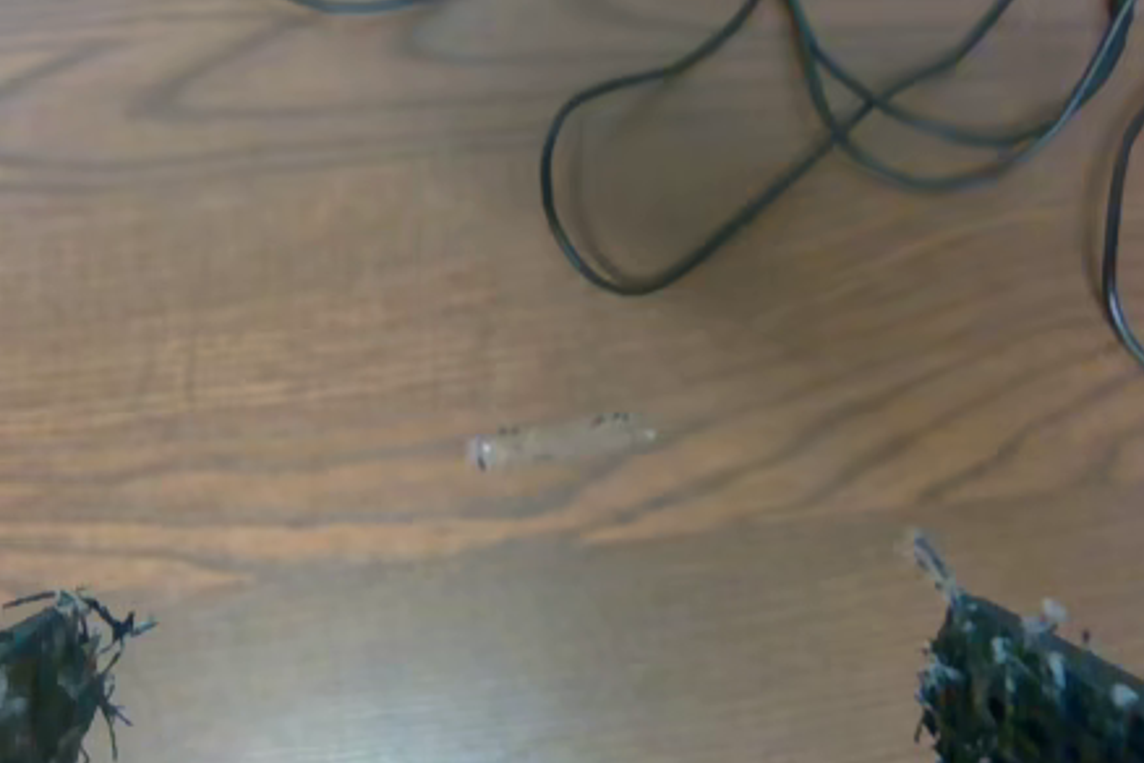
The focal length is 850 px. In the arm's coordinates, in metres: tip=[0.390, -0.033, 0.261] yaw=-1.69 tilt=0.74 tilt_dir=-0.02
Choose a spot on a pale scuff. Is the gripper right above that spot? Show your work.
Pale scuff: pixel (560, 442)
Going straight down, the gripper lands at: (551, 656)
Error right in the image ≈ 0.004 m
Error up in the image ≈ 0.089 m
Image right, in the arm's axes = (cos(yaw), sin(yaw)) = (cos(-1.69), sin(-1.69)) = (-0.119, -0.993)
Image up, in the arm's axes = (-sin(yaw), cos(yaw)) = (0.993, -0.119)
Move = error right × image right + error up × image up = 0.004 × (-0.119, -0.993) + 0.089 × (0.993, -0.119) = (0.088, -0.015) m
Target = tip + move = (0.390, -0.033) + (0.088, -0.015) = (0.478, -0.048) m
Distance to move = √(0.088² + (-0.015)²) = 0.089 m
Lined up (within 0.02 m)? 0.089 ≥ 0.02, so no
